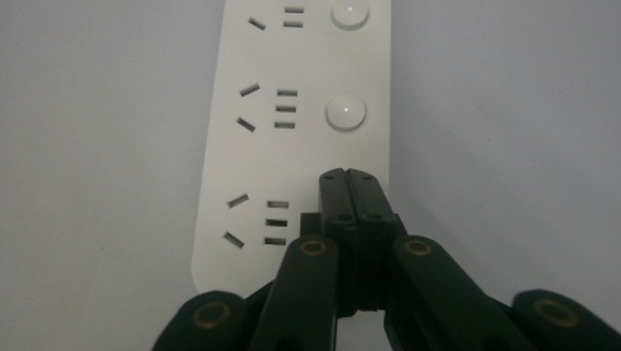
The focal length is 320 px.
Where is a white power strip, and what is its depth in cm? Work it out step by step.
Location: (300, 117)
Edges: (209, 136), (388, 156)
Apparent size = √((388 - 209)² + (156 - 136)²) = 180 px
Actual size ≈ 6.3 cm
Depth = focal length · actual size / apparent size = 320 · 6.3 / 180 = 11.2 cm
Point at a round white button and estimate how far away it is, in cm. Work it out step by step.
Location: (346, 108)
Edges: (327, 112), (365, 112)
Apparent size = 365 - 327 = 38 px
Actual size ≈ 1.3 cm
Depth = focal length · actual size / apparent size = 320 · 1.3 / 38 = 10.9 cm
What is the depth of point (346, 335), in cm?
11.5
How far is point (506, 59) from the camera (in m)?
0.153
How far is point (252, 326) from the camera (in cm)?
6.1
